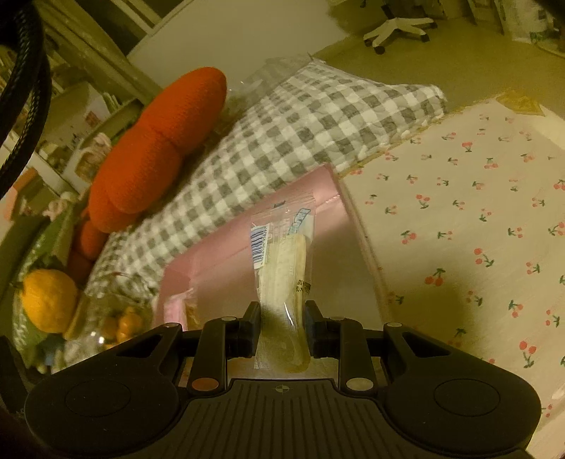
Is it point (x=259, y=155) or point (x=78, y=237) that's closer to the camera? Tell me briefly.
Point (x=259, y=155).
Between point (x=215, y=295) and point (x=194, y=186), which is further from where the shot was taken? Tell me briefly.
point (x=194, y=186)
Can you tell me which is farther away, point (x=199, y=175) or point (x=169, y=37)? Tell me briefly.
I'd go with point (x=169, y=37).
